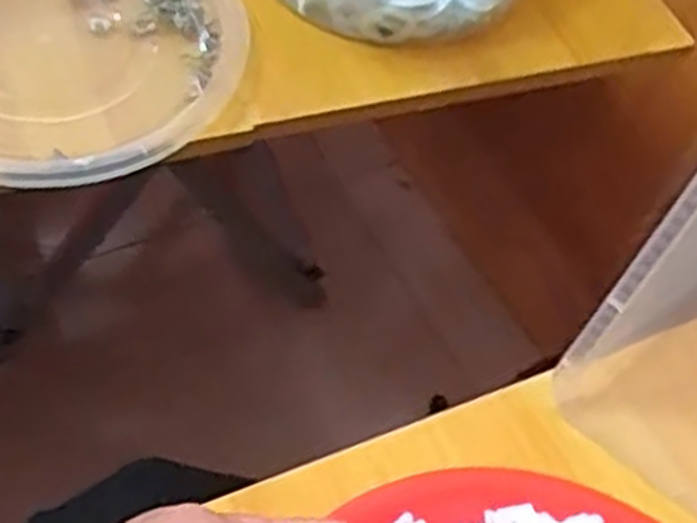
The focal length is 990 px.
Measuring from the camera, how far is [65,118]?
1.803ft

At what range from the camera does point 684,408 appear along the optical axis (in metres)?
0.506

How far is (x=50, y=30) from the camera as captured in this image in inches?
23.59

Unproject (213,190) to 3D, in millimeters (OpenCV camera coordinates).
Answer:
(-151, -77, 1074)

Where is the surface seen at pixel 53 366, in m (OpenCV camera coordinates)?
(-0.308, 0.110, 0.988)

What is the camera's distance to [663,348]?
528 millimetres

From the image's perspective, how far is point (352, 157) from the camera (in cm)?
112.1

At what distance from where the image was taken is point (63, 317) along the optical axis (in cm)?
98.2

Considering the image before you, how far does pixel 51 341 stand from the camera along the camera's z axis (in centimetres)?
98.3

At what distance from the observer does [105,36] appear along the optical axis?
0.598 metres

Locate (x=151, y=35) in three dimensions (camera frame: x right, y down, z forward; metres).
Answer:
(-0.123, -0.141, 0.606)

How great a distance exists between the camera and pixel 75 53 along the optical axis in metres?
0.589
